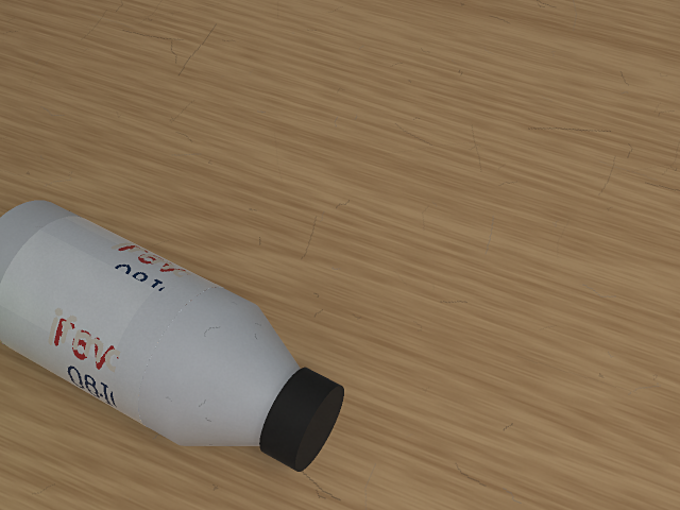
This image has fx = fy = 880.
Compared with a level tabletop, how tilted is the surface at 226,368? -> Roughly 28 deg.
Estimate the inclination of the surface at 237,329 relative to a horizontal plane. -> Roughly 35 deg.
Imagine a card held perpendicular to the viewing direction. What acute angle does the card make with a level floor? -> Roughly 32 deg.
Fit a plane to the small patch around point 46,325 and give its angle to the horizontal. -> Roughly 44 deg.
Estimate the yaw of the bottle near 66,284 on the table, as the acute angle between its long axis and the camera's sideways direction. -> Roughly 30 deg.
